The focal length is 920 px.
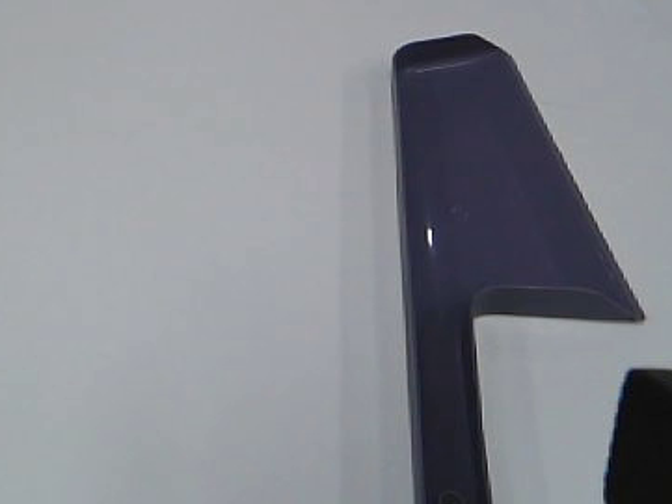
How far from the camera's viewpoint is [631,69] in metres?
0.581

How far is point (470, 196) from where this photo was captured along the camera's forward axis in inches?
19.37

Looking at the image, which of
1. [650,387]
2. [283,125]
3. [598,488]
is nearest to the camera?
[650,387]

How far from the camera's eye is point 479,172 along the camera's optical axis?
50.4 cm

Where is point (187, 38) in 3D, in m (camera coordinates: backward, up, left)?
(-0.571, 0.136, 0.094)

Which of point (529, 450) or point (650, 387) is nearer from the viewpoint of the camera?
point (650, 387)

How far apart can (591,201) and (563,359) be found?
108 millimetres

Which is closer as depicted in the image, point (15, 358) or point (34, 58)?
point (15, 358)

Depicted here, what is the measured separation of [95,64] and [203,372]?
0.232 meters

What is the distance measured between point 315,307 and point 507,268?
97 millimetres

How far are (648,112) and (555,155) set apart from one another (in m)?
0.083

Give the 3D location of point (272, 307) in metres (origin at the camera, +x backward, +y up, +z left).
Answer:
(-0.444, -0.027, 0.031)

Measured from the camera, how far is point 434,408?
0.408 metres

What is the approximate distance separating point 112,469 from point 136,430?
0.78 inches

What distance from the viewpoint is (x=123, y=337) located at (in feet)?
1.402

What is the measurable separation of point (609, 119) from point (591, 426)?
0.677 ft

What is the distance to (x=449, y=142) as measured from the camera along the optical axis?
1.693 feet

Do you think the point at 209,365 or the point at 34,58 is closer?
the point at 209,365

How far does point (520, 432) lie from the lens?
41.4 cm

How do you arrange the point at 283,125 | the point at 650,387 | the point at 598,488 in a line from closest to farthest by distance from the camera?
the point at 650,387
the point at 598,488
the point at 283,125

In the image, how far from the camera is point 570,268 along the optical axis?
1.534ft

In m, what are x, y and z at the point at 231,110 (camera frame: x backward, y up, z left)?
(-0.531, 0.083, 0.061)

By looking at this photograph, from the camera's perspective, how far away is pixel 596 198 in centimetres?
51.0
